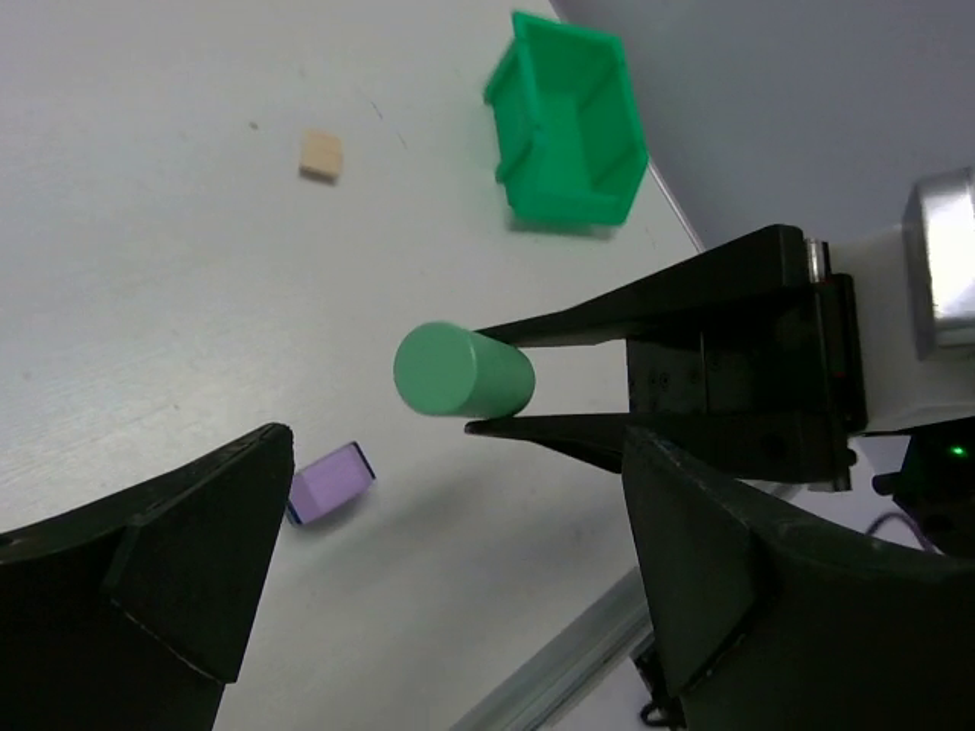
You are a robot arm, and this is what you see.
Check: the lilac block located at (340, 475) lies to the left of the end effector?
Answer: yes
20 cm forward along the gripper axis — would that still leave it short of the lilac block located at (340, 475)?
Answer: no
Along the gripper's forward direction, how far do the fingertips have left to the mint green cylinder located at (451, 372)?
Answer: 35 mm
